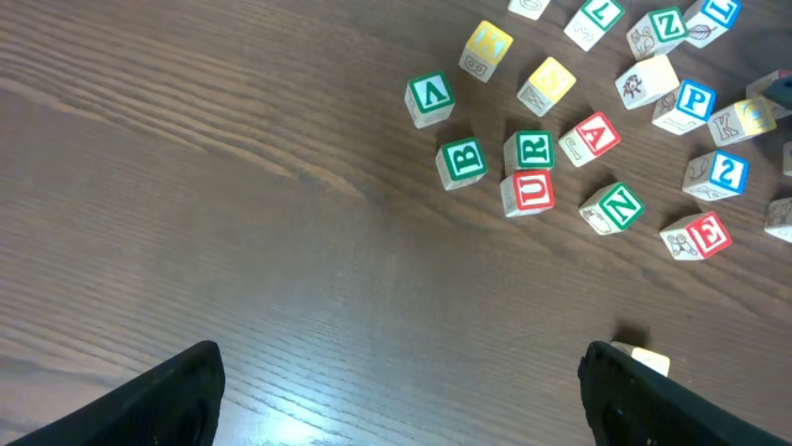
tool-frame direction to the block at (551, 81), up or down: Up.
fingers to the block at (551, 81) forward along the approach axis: 27.1 cm.
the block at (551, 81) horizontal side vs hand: Right.
